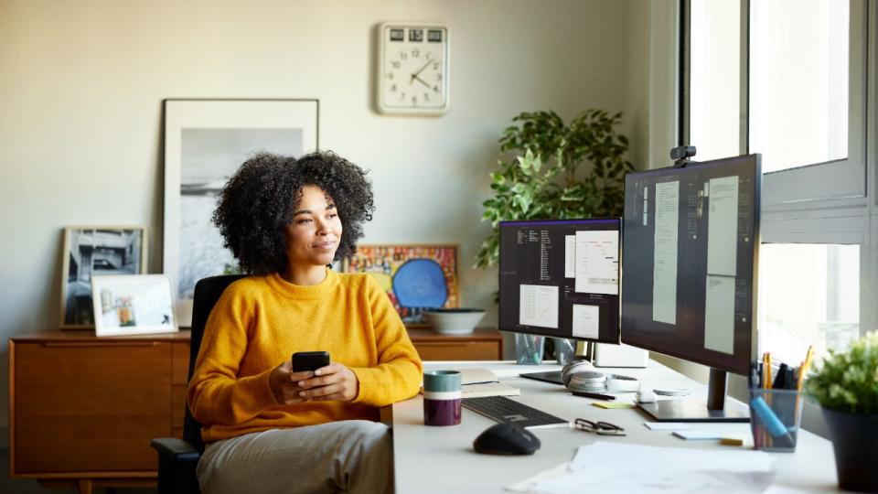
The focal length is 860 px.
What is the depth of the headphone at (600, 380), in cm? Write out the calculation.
Edge pixels: (561, 379), (640, 381)
True size parallel to the image plane: about 18.7 cm
Size in pixels = sqrt((640 - 561)^2 + (381 - 379)^2) = 79 px
Depth = focal length * true size / size in pixels = 860 * 18.7 / 79 = 203.6 cm
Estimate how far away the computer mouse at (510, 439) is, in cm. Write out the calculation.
Edge pixels: (473, 442), (540, 442)
True size parallel to the image plane: about 11.0 cm
Size in pixels = 540 - 473 = 67 px
Depth = focal length * true size / size in pixels = 860 * 11.0 / 67 = 141.2 cm
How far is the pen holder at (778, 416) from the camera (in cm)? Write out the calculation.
Edge pixels: (775, 389), (775, 451)
True size parallel to the image plane: about 10.2 cm
Size in pixels = 451 - 389 = 62 px
Depth = focal length * true size / size in pixels = 860 * 10.2 / 62 = 141.5 cm
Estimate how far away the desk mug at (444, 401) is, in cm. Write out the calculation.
Edge pixels: (442, 370), (442, 426)
True size parallel to the image plane: about 10.9 cm
Size in pixels = 426 - 370 = 56 px
Depth = focal length * true size / size in pixels = 860 * 10.9 / 56 = 167.4 cm
